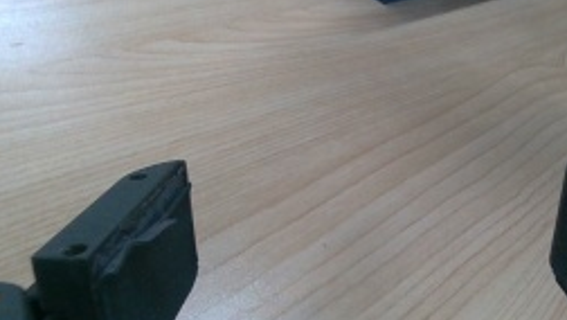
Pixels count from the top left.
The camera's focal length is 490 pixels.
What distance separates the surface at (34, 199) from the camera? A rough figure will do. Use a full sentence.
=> The camera sees the surface at (34, 199) at a depth of 17 centimetres.
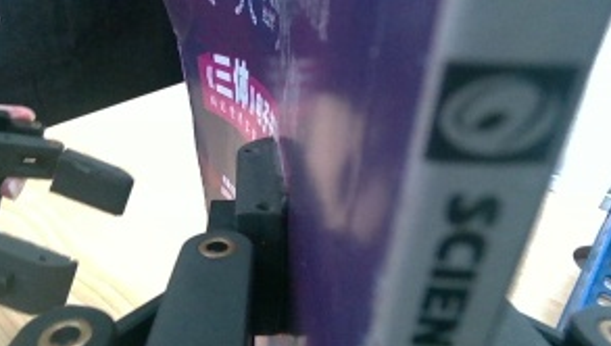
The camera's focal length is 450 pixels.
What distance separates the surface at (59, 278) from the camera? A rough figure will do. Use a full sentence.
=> The camera sees the surface at (59, 278) at a depth of 15 centimetres.
